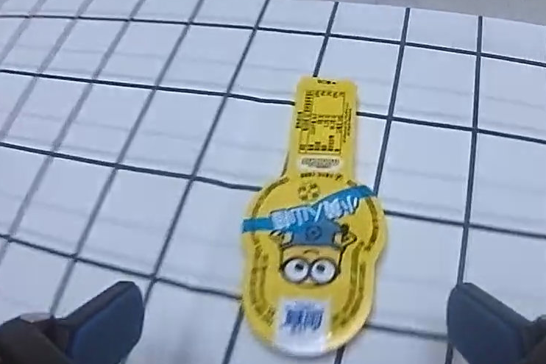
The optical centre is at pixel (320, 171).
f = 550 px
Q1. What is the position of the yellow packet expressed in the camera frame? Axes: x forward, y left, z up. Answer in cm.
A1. 19.2, -0.6, -3.1

